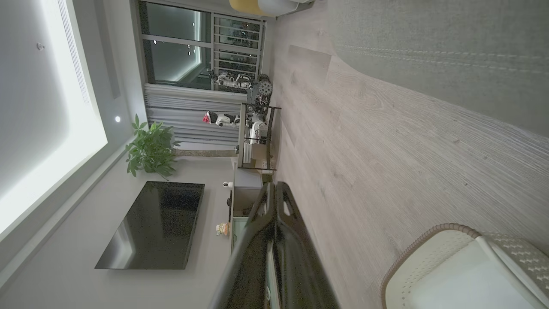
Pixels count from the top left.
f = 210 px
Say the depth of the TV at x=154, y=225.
Looks like 219.9 cm.
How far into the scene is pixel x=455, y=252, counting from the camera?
Depth: 40.3 cm.
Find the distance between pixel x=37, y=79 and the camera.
Pixel x=37, y=79 sits about 238.1 cm away.
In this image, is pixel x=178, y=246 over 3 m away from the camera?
No
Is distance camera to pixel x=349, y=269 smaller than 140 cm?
Yes
